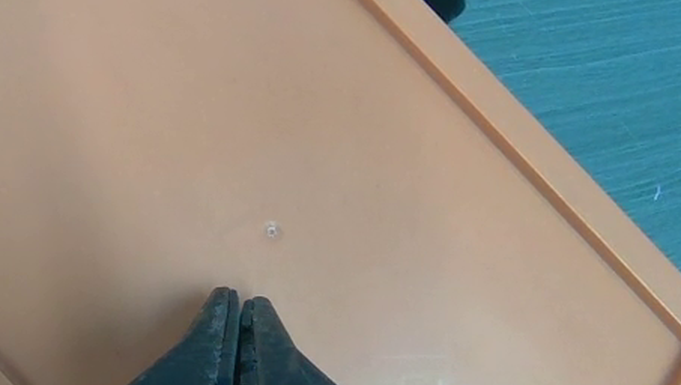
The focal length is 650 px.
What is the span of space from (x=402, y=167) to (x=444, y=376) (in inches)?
2.13

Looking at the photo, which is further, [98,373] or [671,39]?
[671,39]

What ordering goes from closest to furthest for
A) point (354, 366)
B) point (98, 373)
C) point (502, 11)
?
point (98, 373) → point (354, 366) → point (502, 11)

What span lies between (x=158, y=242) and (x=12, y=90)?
50 millimetres

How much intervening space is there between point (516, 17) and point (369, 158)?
380mm

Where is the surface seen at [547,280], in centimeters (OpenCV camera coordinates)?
(5.4, 2.4, 18.0)

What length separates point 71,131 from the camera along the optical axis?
14.8 centimetres

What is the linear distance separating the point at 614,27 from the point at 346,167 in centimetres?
44.8

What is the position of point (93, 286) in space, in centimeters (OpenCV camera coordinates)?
(-5.5, 2.1, 13.9)

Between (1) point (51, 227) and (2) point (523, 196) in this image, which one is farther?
(2) point (523, 196)

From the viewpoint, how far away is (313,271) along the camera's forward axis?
159mm

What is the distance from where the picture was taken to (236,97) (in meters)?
0.17

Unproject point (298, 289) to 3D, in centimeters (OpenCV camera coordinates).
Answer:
(-1.0, 2.3, 15.6)

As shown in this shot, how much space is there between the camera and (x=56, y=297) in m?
0.14

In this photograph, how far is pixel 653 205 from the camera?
50.7cm

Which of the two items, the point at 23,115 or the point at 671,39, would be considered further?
the point at 671,39

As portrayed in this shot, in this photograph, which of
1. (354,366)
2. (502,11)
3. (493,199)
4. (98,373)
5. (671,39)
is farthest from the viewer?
(671,39)

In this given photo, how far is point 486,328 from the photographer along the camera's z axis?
0.17 metres

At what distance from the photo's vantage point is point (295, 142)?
0.17 metres

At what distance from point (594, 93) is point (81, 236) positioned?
0.46 meters

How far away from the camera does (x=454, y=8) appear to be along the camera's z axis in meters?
0.48

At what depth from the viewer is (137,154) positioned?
152mm
